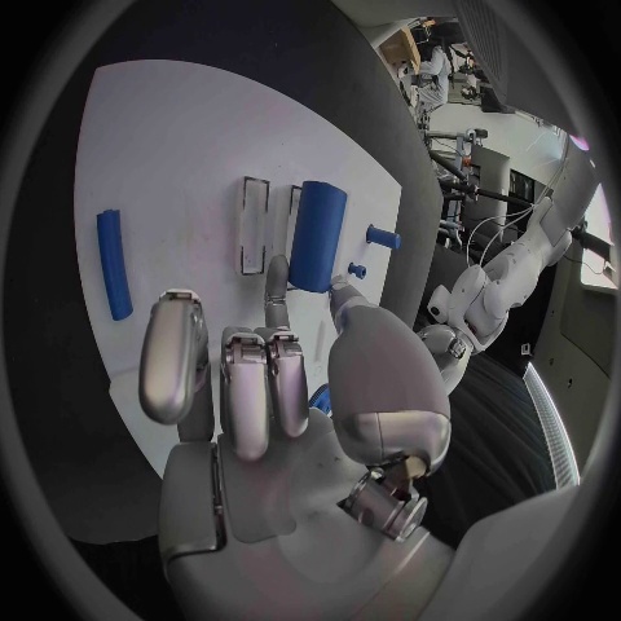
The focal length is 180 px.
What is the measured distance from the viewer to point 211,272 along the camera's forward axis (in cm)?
11.4

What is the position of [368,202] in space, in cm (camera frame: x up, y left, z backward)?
(11.1, -7.8, -19.9)

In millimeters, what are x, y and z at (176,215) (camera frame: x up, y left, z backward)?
(48, 83, -86)

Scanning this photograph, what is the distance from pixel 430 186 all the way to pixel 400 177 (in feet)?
0.778

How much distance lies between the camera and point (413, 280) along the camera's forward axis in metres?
0.453

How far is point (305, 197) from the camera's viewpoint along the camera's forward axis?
10.2 cm

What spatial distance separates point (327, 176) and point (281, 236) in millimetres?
77

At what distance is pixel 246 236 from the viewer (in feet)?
0.378

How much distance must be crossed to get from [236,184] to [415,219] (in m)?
0.412

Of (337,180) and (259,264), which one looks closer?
(259,264)

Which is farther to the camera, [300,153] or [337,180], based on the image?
[337,180]

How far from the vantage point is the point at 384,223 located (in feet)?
0.787

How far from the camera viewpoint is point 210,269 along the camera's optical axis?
112mm

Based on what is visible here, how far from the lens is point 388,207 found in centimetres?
23.9

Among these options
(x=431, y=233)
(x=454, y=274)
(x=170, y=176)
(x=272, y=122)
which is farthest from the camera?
(x=454, y=274)

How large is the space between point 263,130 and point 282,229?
0.215 feet

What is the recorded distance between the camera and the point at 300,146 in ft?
0.407

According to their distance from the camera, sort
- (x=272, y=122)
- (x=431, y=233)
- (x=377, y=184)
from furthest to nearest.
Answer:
(x=431, y=233) > (x=377, y=184) > (x=272, y=122)

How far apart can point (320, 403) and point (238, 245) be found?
0.220 metres

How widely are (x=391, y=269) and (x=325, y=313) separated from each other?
195 mm

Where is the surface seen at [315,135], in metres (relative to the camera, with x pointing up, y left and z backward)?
(0.128, -0.007, -0.128)

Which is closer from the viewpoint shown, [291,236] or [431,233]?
[291,236]

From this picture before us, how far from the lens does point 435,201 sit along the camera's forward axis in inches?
17.34
